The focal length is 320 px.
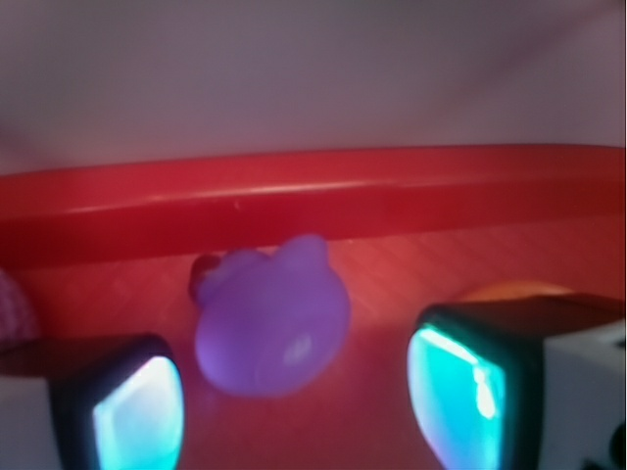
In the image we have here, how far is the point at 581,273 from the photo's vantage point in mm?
94

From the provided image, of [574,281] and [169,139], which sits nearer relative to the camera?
[169,139]

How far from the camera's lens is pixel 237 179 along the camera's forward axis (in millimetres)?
74

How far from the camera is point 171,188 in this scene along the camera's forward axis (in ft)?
0.235

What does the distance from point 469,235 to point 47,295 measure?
112mm

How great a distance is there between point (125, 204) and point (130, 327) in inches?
1.12

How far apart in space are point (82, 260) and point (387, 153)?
8.0cm

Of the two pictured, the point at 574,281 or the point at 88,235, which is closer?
the point at 88,235

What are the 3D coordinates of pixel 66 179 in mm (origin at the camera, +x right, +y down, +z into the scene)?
(-53, -14, 70)

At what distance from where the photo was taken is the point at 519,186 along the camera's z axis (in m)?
0.086

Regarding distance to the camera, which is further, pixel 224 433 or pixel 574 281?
pixel 574 281

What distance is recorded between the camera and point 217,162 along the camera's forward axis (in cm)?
7.6

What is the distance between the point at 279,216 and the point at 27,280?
0.063 m

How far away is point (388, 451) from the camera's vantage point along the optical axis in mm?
73

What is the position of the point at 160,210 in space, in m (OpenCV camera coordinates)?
(-0.031, -0.007, 0.071)

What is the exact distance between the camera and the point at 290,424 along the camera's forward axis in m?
0.072

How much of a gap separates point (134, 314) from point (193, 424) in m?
0.028

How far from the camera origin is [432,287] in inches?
3.39

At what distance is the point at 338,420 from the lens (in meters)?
0.074

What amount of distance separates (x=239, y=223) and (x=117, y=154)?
0.032m

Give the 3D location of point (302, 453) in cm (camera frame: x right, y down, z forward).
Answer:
(0.1, 4.8, 7.0)
